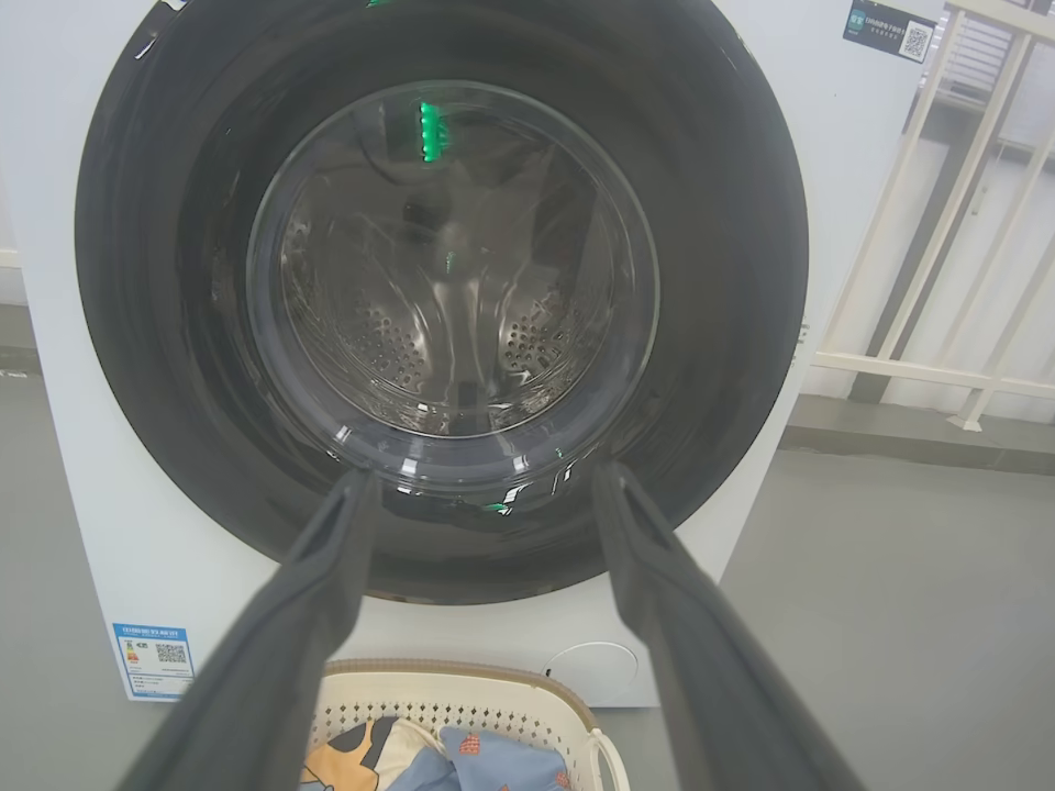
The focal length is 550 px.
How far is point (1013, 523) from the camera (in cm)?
105.7
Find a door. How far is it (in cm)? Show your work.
Position in the image: (722, 275)
Endpoints: (84, 302), (803, 302)
Size in pixels = 803 - 84 = 719 px
Physical size ≈ 45.1 cm
Distance = focal length * physical size / size in pixels = 550 * 45.1 / 719 = 34.5 cm
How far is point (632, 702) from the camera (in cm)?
59.2
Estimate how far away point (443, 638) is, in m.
0.516
